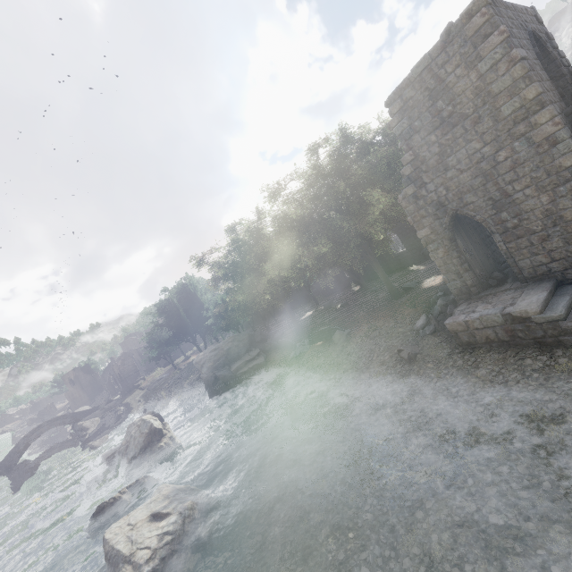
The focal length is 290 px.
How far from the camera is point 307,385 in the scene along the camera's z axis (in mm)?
18266

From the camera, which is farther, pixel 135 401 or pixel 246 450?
pixel 135 401

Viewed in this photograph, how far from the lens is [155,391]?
43.6 m

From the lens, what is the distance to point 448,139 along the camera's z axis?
11.5 metres

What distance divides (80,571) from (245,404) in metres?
11.8

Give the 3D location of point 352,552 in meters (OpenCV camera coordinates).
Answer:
(1.83, 7.35, 7.88)

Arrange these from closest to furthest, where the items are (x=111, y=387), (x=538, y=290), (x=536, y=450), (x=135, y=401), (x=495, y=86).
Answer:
(x=536, y=450), (x=495, y=86), (x=538, y=290), (x=135, y=401), (x=111, y=387)

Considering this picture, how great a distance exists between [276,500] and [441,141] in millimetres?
15847

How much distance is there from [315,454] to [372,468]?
3.04 meters

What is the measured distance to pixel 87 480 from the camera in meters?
23.3

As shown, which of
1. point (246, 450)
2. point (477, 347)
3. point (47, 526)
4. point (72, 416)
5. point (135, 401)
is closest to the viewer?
point (477, 347)

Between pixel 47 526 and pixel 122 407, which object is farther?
pixel 122 407

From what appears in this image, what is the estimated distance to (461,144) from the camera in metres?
11.2

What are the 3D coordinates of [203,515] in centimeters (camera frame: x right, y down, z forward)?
(-341, 947, 1181)

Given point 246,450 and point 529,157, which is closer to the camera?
point 529,157

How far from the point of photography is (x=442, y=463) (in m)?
8.73

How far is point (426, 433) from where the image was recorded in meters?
9.95

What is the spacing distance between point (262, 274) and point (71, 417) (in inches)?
2050

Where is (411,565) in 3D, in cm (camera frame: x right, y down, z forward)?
(302, 671, 687)

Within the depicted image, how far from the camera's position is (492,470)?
7750 mm

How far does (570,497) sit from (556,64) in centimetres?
1466

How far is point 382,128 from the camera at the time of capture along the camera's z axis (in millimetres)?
18516

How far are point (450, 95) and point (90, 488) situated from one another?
112 feet
